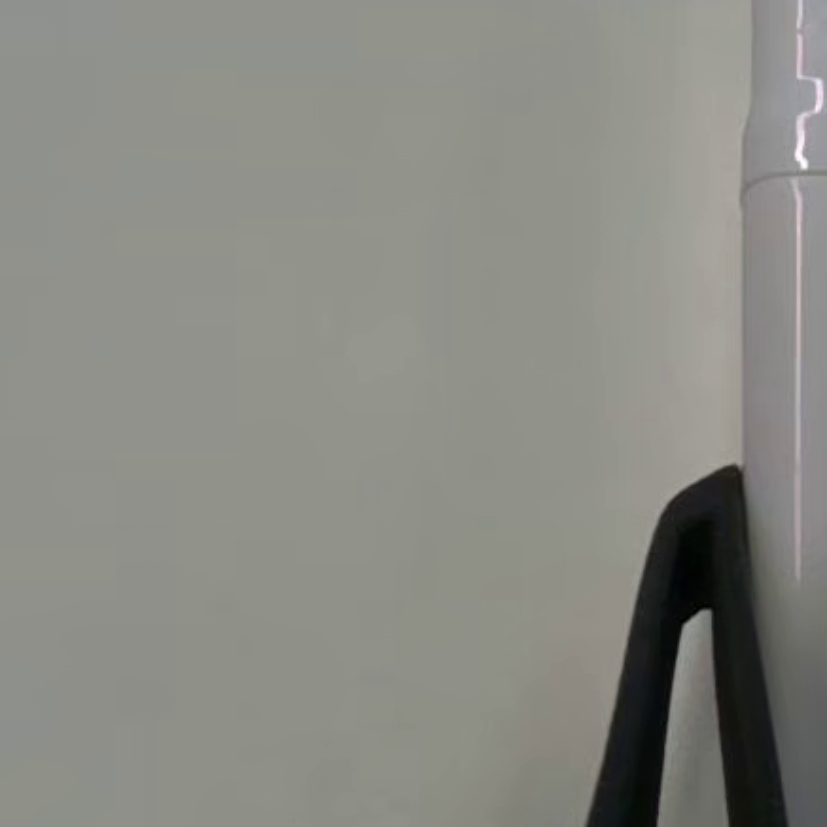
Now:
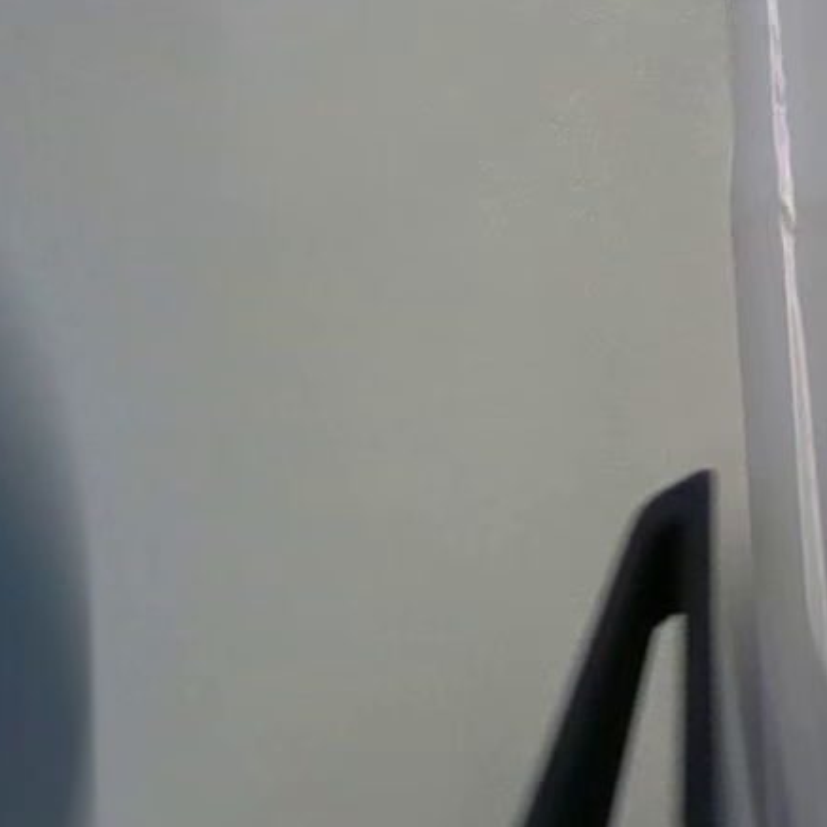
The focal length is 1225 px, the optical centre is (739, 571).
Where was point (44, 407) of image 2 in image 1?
out of view
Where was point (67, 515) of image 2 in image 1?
out of view
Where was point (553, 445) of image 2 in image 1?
out of view
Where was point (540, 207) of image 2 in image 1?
out of view
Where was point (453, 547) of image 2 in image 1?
out of view
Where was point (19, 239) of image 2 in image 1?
out of view
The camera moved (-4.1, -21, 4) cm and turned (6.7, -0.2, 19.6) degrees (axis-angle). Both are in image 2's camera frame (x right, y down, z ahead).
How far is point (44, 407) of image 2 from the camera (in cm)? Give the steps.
Same point in image 1: out of view, so can't triangulate
Depth ~ 15.9 cm
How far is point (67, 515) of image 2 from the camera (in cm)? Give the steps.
Same point in image 1: out of view, so can't triangulate
Depth ~ 15.6 cm
